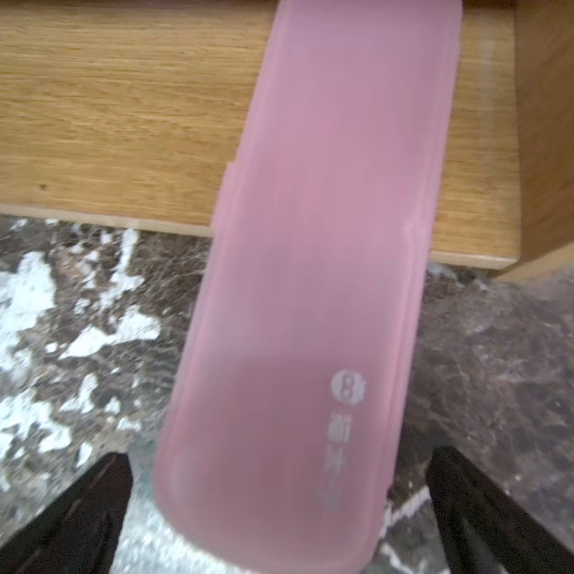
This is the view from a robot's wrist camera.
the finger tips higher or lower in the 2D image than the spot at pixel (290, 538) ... higher
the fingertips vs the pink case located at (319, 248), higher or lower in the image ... lower
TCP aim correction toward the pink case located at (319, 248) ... right by 2 centimeters / up by 5 centimeters
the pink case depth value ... 11 centimeters
